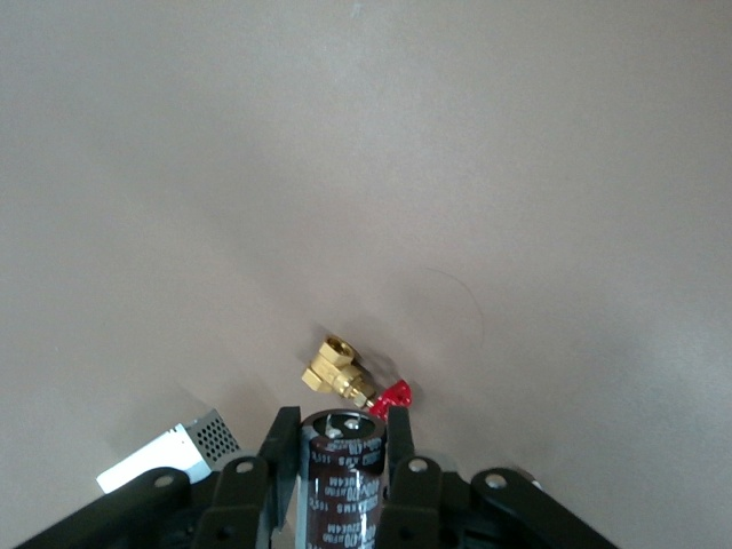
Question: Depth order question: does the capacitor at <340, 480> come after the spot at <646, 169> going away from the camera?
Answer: nope

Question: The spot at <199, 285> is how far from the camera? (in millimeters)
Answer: approx. 343 millimeters

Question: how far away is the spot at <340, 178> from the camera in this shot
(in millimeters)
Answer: approx. 309 millimeters

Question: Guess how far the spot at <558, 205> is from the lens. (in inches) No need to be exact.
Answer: approx. 11 inches

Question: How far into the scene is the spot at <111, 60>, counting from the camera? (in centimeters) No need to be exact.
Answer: approx. 33 centimeters

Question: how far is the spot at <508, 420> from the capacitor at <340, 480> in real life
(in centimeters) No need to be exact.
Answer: approx. 20 centimeters

